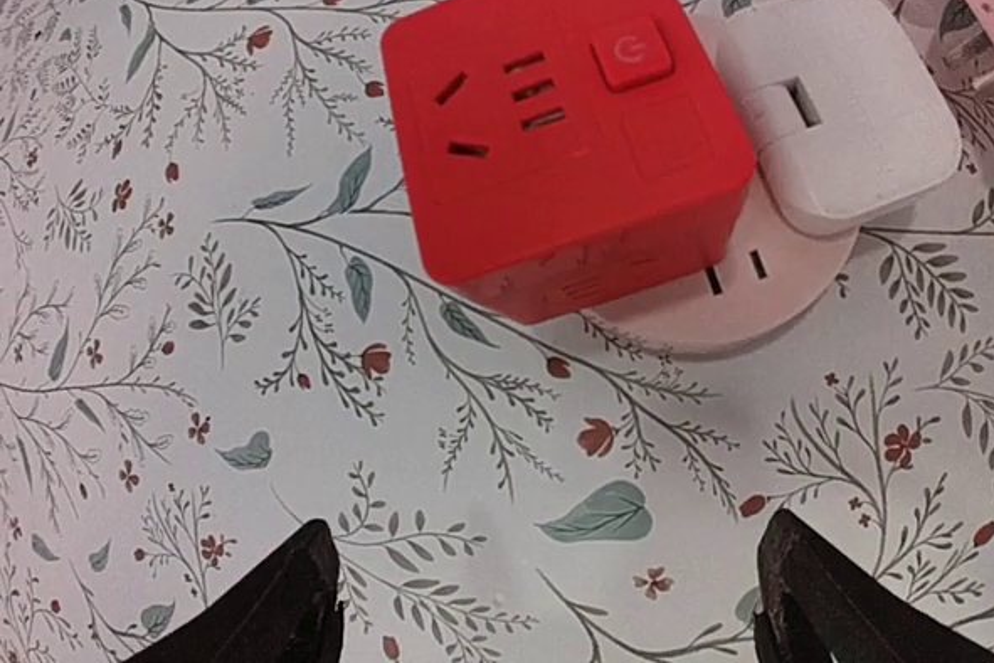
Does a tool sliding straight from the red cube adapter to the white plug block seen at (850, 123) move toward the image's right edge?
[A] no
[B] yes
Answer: [B] yes
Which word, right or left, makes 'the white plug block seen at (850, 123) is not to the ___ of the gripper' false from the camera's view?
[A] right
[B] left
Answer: [A] right
